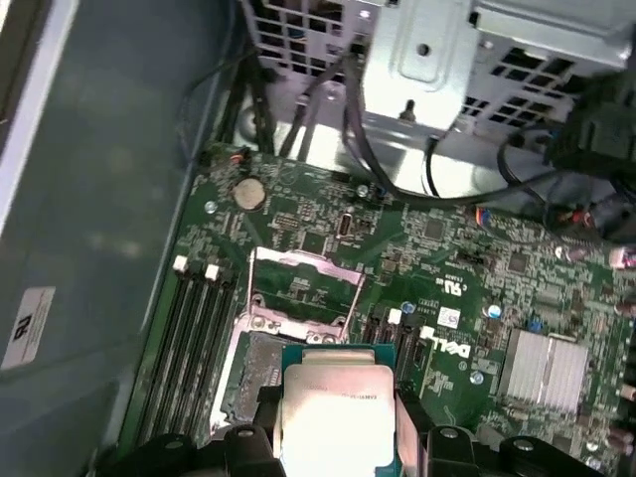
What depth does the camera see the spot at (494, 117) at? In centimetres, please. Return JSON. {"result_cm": 26.5}
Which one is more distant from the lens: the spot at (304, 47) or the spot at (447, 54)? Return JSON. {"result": "spot at (304, 47)"}
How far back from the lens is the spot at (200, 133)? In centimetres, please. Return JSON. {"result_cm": 25.8}
